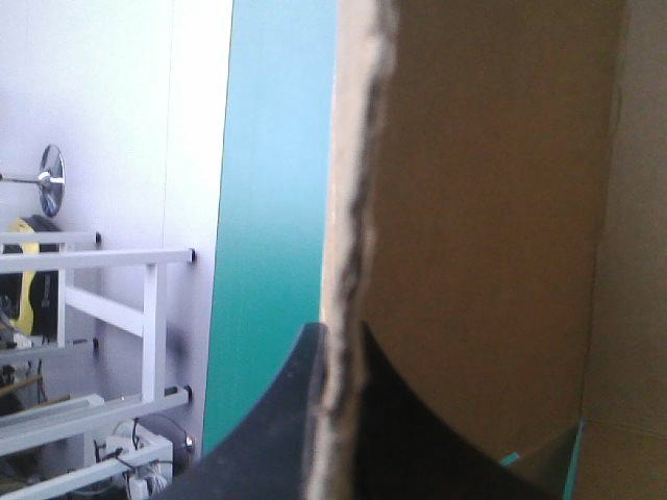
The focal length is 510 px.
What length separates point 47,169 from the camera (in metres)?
3.12

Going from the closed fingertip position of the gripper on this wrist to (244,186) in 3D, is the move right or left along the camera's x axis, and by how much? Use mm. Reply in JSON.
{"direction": "left", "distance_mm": 85}

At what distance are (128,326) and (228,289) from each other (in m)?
1.83

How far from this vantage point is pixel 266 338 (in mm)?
481

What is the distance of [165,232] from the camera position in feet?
7.24

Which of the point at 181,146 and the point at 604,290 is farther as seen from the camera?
the point at 181,146

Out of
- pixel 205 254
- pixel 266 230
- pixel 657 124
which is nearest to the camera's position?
pixel 657 124

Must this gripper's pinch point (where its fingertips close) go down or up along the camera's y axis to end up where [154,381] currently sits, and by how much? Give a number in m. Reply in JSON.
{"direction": "down", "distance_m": 0.578}

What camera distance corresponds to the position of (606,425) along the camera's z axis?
273 mm

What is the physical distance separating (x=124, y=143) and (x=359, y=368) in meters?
2.58

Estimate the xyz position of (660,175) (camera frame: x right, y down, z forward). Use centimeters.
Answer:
(16.3, -2.4, 25.8)

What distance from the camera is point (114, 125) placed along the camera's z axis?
2.52 meters

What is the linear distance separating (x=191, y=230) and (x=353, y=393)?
2.05m

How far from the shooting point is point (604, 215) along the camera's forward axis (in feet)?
0.90

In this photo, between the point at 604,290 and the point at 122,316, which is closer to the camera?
the point at 604,290

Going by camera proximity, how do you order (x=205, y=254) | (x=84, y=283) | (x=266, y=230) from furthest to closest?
(x=84, y=283), (x=205, y=254), (x=266, y=230)

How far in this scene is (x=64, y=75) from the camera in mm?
2926

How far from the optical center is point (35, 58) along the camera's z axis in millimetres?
3221

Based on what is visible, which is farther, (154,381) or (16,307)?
(16,307)

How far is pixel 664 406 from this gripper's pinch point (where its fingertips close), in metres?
0.22

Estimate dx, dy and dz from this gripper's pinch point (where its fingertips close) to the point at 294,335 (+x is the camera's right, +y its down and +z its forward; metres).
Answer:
(-0.032, 0.067, 0.333)

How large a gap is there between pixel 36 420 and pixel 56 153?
5.625 feet

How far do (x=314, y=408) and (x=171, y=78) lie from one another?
88.55 inches

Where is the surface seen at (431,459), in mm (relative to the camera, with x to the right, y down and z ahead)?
(13, 30, 66)

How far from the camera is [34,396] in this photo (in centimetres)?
316.9

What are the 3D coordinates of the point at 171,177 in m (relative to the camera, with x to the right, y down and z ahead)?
(-0.661, -0.196, 2.163)

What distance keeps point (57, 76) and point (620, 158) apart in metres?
3.31
